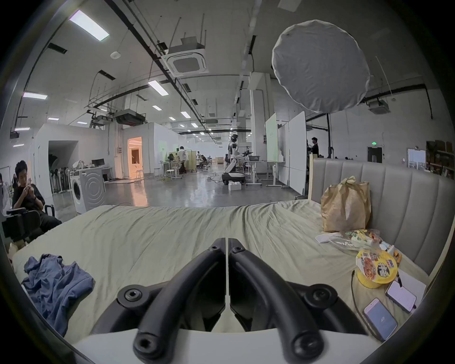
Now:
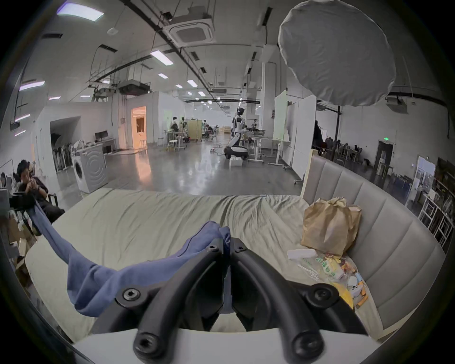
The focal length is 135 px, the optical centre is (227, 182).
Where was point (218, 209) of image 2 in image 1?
[236, 216]
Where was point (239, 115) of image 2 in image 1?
[233, 142]
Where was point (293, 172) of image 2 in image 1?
[292, 190]
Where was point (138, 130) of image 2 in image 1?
[134, 161]
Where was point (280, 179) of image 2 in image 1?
[280, 198]
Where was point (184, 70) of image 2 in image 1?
[178, 101]
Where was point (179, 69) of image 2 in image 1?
[172, 101]
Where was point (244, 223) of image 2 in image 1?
[266, 223]
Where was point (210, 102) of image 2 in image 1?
[202, 133]
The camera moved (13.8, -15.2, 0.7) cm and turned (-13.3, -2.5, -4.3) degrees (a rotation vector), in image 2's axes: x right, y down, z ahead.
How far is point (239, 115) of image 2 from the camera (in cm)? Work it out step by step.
Match in image 1: (233, 142)
Lens distortion: too large to triangulate
Depth ≈ 360.8 cm
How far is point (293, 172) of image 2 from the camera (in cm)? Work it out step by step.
Match in image 1: (292, 190)
Lens distortion: too large to triangulate
Depth ≈ 310.5 cm
